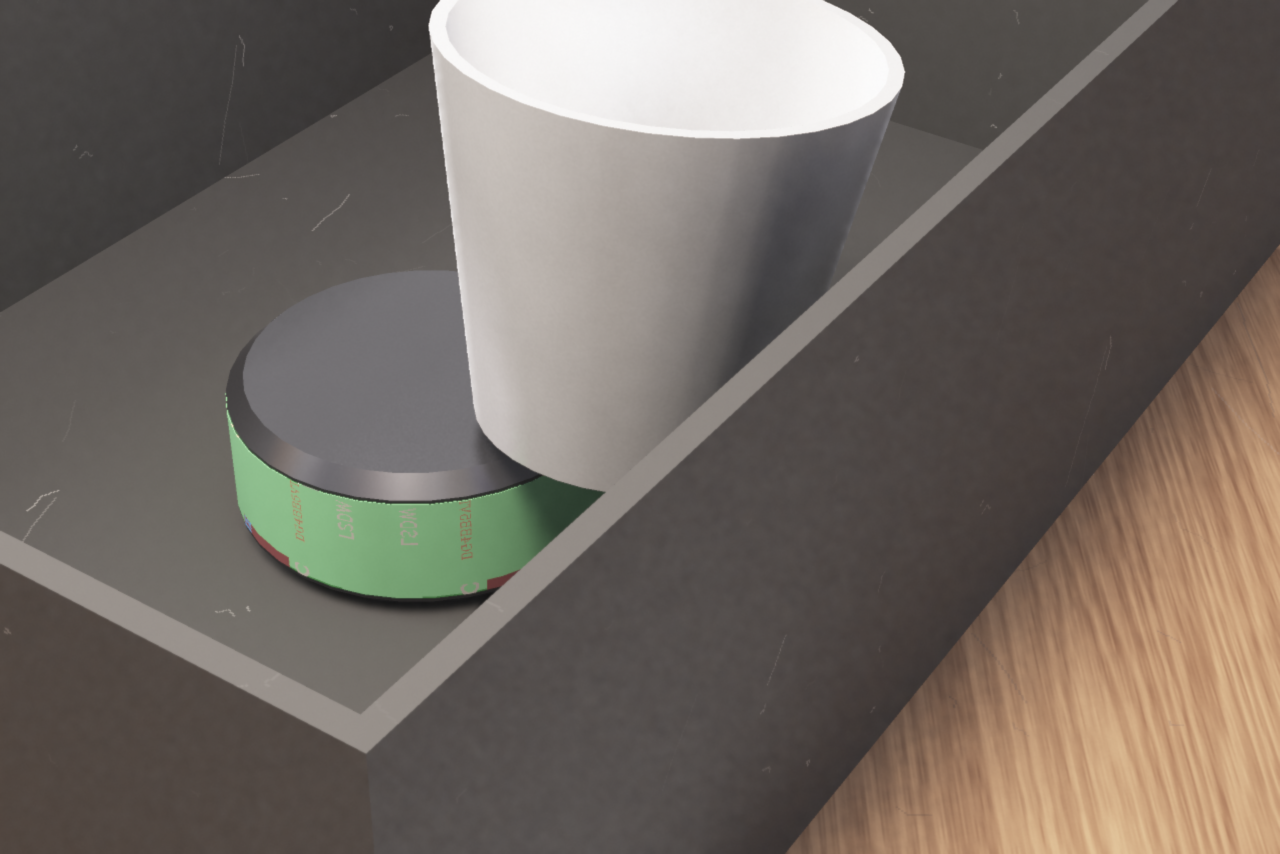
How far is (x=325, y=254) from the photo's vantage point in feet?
1.86

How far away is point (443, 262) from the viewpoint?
0.57m

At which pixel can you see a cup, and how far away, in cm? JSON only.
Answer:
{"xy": [641, 218], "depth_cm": 38.1}

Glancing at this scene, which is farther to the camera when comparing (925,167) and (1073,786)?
(925,167)

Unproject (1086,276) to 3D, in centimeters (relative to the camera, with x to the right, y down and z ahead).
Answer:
(9.2, -3.1, 44.3)

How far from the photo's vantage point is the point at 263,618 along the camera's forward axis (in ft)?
1.48

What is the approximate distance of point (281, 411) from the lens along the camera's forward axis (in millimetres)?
452

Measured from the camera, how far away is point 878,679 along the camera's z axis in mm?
417

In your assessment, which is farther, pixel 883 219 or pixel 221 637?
pixel 883 219

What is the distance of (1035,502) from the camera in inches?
18.44

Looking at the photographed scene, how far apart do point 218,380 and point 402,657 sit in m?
0.11

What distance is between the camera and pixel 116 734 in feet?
0.95

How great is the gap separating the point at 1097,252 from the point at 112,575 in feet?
0.72

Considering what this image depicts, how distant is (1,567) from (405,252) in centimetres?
29.2

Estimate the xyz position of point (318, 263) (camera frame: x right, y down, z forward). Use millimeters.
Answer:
(-85, -43, 565)

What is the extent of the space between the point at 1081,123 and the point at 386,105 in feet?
0.92

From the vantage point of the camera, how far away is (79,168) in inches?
21.66

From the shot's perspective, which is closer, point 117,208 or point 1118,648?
point 1118,648
